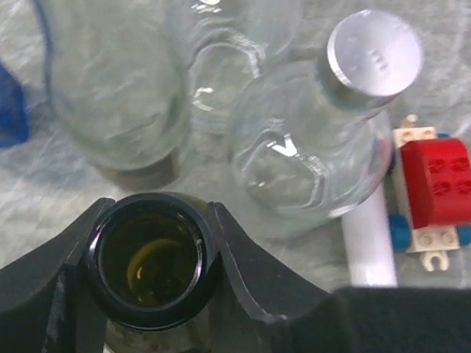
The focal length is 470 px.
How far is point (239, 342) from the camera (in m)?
0.068
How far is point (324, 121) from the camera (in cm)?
19.5
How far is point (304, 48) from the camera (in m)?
0.421
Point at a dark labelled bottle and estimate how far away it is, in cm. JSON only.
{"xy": [151, 254], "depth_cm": 10.0}
